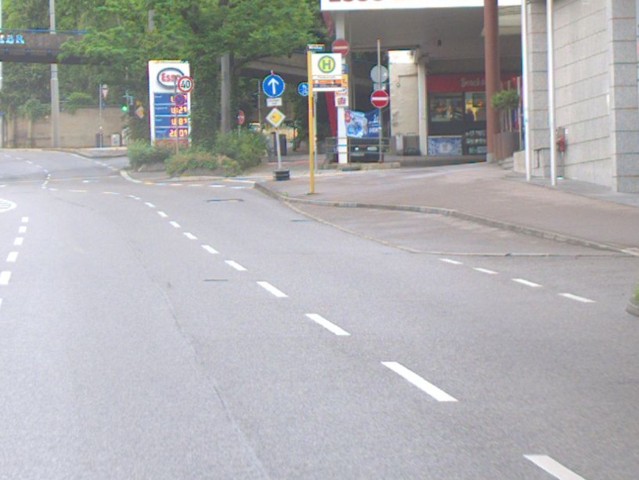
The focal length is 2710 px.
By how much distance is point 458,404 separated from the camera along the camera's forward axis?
51.8 feet

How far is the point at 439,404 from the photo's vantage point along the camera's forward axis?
15882 mm

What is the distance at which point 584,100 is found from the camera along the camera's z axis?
65592 millimetres

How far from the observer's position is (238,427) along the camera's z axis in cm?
1465

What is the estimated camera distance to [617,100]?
6134 centimetres

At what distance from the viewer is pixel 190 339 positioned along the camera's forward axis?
20.5 metres
